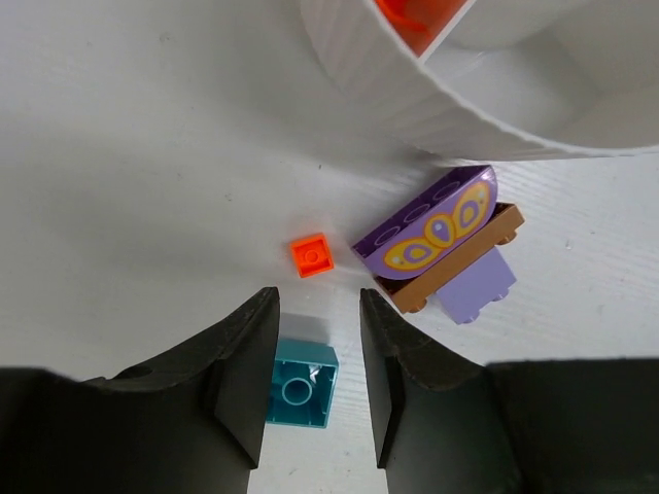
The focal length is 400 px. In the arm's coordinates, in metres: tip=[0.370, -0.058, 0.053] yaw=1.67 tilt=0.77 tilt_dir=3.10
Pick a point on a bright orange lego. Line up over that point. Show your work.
Bright orange lego: pixel (312, 256)
Where the gripper would land: (309, 278)
Gap right in the picture ≈ 0.002 m
Gap up in the picture ≈ 0.010 m
Picture right, in the arm's axes = (cos(yaw), sin(yaw)) = (cos(1.67), sin(1.67)) = (-0.099, 0.995)
Picture up, in the arm's axes = (-sin(yaw), cos(yaw)) = (-0.995, -0.099)
Move = gap right · picture right + gap up · picture up = 0.002 · (-0.099, 0.995) + 0.010 · (-0.995, -0.099) = (-0.010, 0.001) m
Goal = tip + move = (0.370, -0.058) + (-0.010, 0.001) = (0.360, -0.057) m
Distance to move = √((-0.010)² + 0.001²) = 0.010 m
Lined up already (within 0.02 m)? 0.010 < 0.02, so yes
